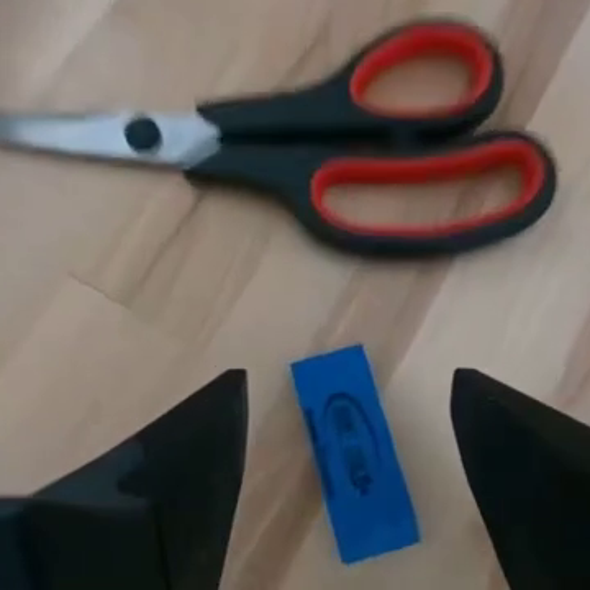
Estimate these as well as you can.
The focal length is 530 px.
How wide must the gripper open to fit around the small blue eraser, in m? 0.02 meters.
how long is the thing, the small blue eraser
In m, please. 0.05 meters.
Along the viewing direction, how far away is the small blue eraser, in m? 0.13 meters.
